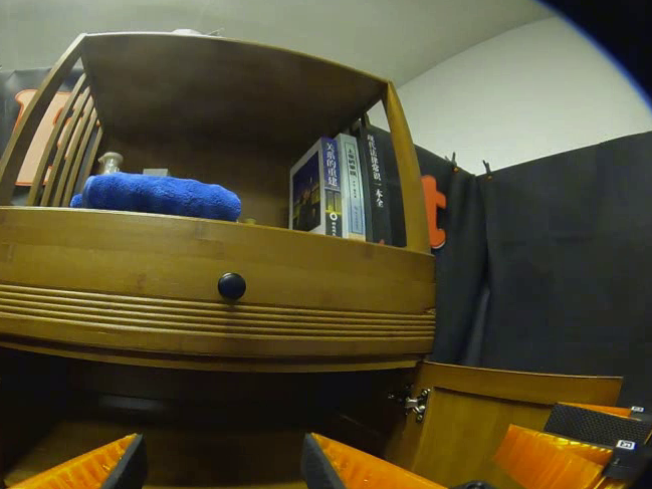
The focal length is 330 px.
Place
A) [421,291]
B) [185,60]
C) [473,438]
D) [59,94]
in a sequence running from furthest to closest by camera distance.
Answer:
1. [59,94]
2. [185,60]
3. [421,291]
4. [473,438]

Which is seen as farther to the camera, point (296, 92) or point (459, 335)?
point (459, 335)

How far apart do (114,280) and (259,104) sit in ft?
1.643

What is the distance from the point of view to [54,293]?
20.1cm

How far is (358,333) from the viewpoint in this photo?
1.057 feet

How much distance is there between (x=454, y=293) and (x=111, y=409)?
3.181 ft

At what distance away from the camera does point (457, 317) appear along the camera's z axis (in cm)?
90.8

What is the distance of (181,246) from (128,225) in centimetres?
5.6

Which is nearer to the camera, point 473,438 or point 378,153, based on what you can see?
point 473,438

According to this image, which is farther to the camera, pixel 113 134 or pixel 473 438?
pixel 113 134

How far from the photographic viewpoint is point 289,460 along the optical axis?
0.393m

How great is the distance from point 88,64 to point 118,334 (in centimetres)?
55.2

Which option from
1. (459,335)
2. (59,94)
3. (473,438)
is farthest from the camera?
(459,335)

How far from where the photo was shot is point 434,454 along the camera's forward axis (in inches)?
11.54

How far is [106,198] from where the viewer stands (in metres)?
0.272

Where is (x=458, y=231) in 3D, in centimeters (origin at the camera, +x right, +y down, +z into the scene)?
(45.3, -6.2, 102.7)

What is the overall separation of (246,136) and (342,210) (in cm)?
34.5

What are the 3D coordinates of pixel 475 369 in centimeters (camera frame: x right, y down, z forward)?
(16.9, 13.5, 29.3)

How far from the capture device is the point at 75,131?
0.455 metres

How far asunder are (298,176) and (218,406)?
549mm

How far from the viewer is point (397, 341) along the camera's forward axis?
0.344 m

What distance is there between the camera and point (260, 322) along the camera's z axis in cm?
27.9

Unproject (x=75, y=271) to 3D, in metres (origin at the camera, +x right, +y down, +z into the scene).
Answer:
(-0.214, 0.021, 0.216)
